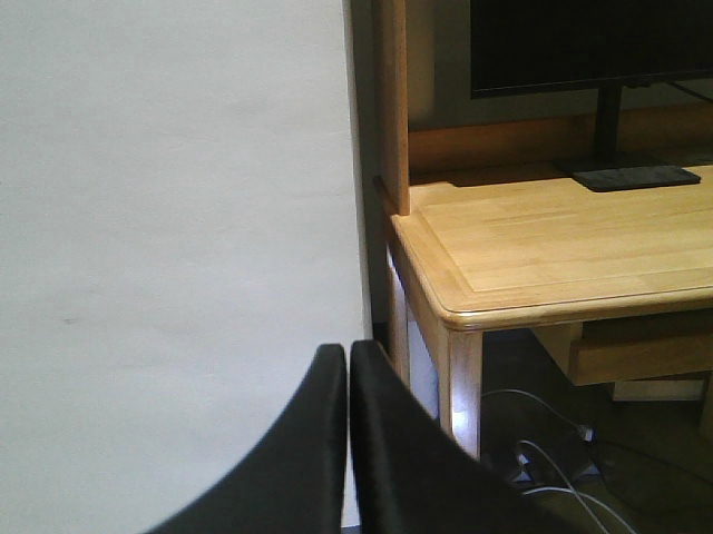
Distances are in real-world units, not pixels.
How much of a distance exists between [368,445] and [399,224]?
2.390 ft

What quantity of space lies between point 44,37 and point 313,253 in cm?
45.3

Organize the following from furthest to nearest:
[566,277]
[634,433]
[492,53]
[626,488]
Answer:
[634,433] → [626,488] → [492,53] → [566,277]

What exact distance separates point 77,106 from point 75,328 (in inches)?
13.47

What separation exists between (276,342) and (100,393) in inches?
11.76

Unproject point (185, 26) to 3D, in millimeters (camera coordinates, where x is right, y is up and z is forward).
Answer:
(-205, 277, 713)

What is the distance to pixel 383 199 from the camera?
3.001 feet

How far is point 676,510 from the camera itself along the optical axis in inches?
46.45

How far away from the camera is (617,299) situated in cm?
56.2

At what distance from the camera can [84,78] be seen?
2.376 ft

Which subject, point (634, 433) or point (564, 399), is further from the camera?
point (564, 399)

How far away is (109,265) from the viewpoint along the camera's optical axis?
2.698 feet

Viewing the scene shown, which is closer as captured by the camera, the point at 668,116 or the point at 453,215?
the point at 453,215

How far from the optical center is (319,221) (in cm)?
82.1

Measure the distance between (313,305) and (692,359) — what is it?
0.504m

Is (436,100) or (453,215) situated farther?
(436,100)

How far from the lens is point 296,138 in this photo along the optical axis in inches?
30.46

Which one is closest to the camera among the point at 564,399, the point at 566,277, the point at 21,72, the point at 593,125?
the point at 566,277

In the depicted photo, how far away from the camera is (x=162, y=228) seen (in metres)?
0.807

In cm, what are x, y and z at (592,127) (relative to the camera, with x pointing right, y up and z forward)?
(45.6, 21.4, 103.4)

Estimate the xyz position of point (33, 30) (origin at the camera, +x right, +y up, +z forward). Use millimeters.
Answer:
(-391, 266, 699)

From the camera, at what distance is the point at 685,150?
41.10 inches

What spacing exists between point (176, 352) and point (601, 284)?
24.78 inches
